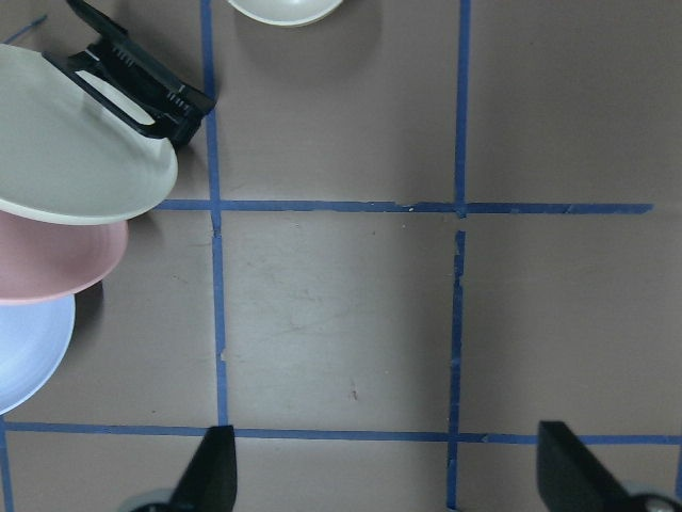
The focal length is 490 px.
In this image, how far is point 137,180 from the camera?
42.5 cm

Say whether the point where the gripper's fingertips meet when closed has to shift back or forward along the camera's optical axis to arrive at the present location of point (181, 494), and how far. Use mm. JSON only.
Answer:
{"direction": "back", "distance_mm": 48}

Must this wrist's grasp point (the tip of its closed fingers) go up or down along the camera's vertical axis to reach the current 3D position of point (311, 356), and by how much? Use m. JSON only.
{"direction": "down", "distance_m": 0.047}

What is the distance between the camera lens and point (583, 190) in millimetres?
479

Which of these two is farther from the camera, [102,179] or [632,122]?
[632,122]

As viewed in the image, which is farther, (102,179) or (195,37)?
(195,37)

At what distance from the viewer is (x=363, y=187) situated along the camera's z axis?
48.5 cm

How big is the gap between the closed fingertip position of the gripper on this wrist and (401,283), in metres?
0.342

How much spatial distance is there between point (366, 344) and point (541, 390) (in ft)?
0.621

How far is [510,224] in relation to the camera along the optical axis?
487mm

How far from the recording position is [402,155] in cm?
48.0

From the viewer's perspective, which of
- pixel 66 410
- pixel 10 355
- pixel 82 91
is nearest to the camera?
pixel 82 91

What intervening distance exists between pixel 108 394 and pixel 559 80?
55.6 cm

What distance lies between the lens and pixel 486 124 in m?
0.474

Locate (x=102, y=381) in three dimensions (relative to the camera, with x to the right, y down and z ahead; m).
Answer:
(-0.257, 0.134, 0.522)

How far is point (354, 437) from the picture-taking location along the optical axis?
0.524 meters

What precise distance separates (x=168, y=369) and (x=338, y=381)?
0.178 m

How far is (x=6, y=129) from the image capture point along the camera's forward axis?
0.391 meters

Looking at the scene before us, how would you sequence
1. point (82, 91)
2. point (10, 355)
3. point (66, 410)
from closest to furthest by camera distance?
point (82, 91) < point (10, 355) < point (66, 410)

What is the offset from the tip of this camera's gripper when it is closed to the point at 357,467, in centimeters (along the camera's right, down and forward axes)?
(0.1, 17.0, 36.9)

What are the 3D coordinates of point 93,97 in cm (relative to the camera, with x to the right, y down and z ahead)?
(-21.6, -13.5, 42.1)

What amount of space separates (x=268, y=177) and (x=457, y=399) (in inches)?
11.81

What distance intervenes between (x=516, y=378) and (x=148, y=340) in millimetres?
384

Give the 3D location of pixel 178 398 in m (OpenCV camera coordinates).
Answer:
(-0.177, 0.152, 0.523)

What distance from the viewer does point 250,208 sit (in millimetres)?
491

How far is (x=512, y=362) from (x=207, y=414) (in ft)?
1.065

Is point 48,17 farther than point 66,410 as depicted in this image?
No
